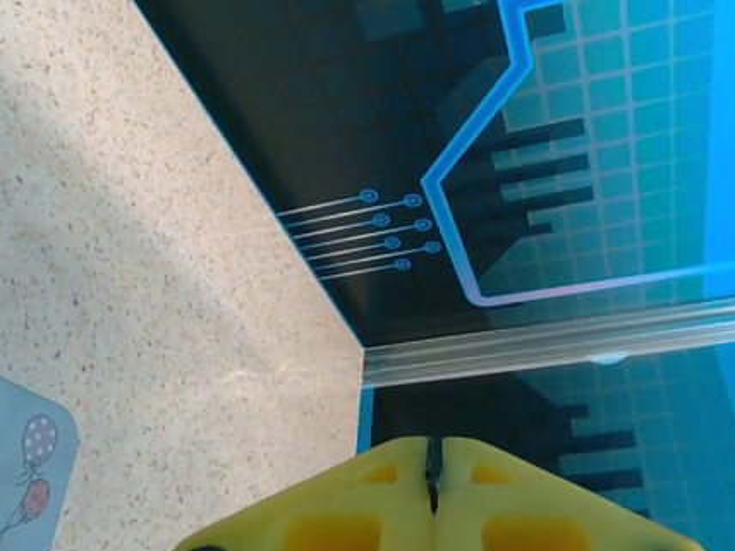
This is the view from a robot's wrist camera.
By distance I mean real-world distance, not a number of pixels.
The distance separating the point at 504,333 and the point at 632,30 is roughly 42.3 cm.
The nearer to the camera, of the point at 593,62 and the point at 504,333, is the point at 593,62.
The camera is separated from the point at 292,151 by 61.6 cm.
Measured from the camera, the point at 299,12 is 50.2 cm away.
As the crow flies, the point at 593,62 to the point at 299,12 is 23.7 cm.
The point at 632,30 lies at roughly 49.3 cm from the camera.
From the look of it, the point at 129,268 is 43.2 cm from the camera.
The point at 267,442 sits 56.9 cm from the camera.
